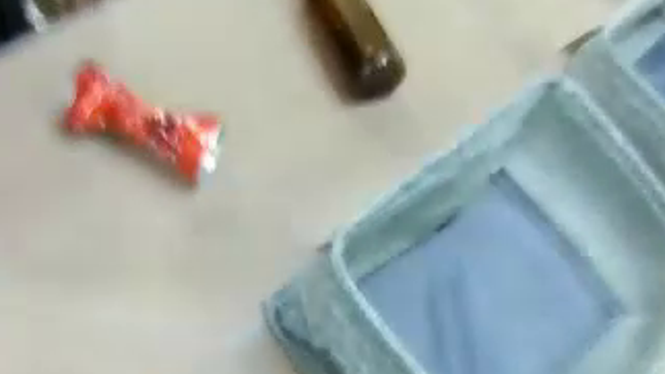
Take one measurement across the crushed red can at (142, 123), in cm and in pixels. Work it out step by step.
Real span ≈ 11.6 cm
Edges: (75, 94), (217, 155)
Span in pixels = √((217 − 75)² + (155 − 94)²) = 155 px
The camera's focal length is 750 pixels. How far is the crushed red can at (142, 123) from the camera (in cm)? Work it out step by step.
Depth = focal length × real span ÷ span in pixels = 750 × 11.6 ÷ 155 = 56.1 cm
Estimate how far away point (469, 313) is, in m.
0.554
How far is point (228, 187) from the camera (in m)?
0.567
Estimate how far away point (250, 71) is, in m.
0.620
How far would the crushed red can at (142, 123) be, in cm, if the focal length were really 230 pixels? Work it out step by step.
Depth = focal length × real span ÷ span in pixels = 230 × 11.6 ÷ 155 = 17.2 cm
